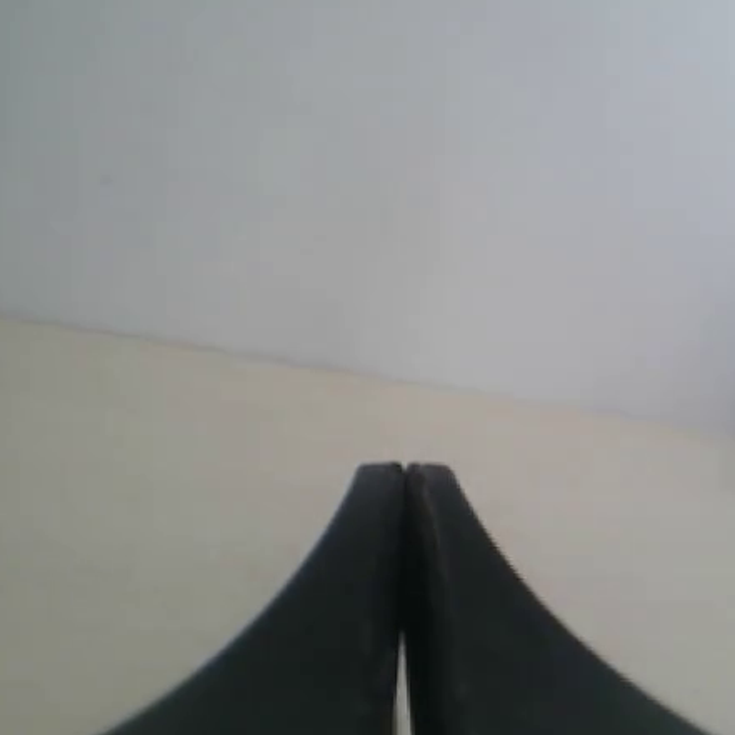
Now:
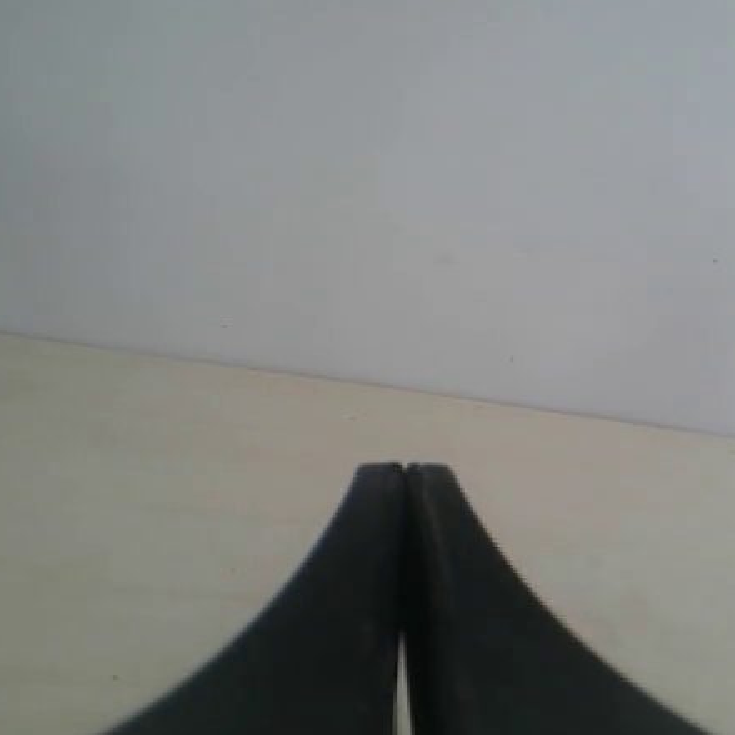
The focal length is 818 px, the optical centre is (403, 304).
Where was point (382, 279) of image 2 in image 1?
[14, 197]
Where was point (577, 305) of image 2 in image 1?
[239, 243]
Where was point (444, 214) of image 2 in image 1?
[93, 131]
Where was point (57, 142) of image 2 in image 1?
out of view
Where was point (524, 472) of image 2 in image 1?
[169, 414]
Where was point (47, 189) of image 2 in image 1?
out of view
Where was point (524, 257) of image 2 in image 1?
[184, 188]
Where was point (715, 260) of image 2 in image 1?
[375, 209]
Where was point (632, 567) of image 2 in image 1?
[269, 507]
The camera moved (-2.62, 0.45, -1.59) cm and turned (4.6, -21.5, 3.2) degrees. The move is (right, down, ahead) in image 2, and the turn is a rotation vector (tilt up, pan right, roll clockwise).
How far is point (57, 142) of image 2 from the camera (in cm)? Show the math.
In image 1: out of view, so can't triangulate
Depth ≈ 61.3 cm
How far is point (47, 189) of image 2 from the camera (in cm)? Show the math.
In image 1: out of view, so can't triangulate
Depth ≈ 62.6 cm
